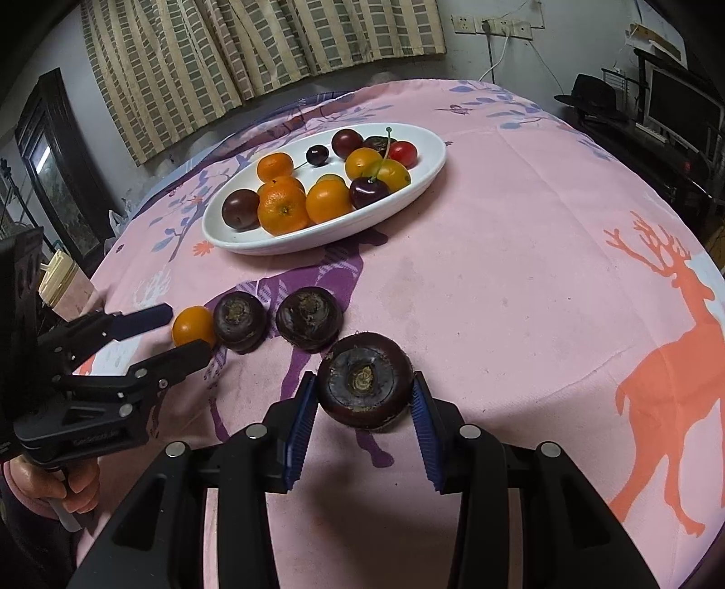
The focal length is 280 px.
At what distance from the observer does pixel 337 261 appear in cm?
20.0

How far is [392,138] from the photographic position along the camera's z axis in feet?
0.896

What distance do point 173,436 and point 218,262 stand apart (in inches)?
6.56

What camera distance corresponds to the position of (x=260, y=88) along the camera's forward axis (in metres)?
0.741

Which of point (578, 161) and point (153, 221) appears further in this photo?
point (153, 221)

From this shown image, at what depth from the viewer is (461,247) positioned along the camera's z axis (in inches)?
6.97

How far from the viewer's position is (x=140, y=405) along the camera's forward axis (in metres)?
0.092

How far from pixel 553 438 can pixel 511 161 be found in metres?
0.256

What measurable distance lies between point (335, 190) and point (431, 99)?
45.8 centimetres

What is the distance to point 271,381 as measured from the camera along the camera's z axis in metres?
0.153

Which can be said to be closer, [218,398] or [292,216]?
[218,398]

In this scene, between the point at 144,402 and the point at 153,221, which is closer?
the point at 144,402

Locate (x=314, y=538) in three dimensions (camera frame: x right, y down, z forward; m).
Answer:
(-0.022, 0.103, 0.092)

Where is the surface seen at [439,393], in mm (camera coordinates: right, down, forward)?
(35, 40, 124)

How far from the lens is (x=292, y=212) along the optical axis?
201mm

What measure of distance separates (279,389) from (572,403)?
0.154m

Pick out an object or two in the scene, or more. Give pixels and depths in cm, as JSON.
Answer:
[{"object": "pink tablecloth", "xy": [521, 281], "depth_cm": 14.7}, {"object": "dark round fruit", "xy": [365, 379], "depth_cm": 11.1}]

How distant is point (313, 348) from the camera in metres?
0.153
